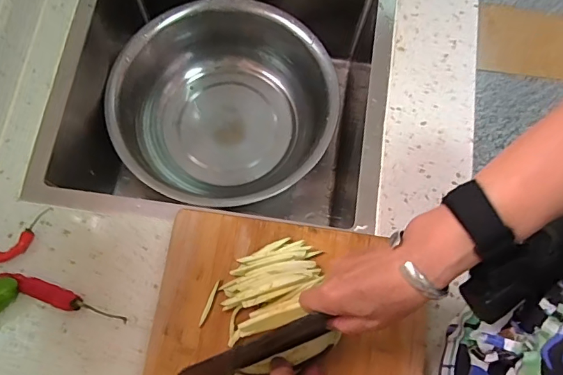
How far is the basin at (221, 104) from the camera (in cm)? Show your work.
Opposite edges: (103, 102), (341, 102)
Physical size ≈ 38.5 cm
Size in the image = 341 − 103 = 238 px
Focal length ≈ 450 px
Depth = focal length × physical size ÷ size in the image = 450 × 38.5 ÷ 238 = 72.8 cm
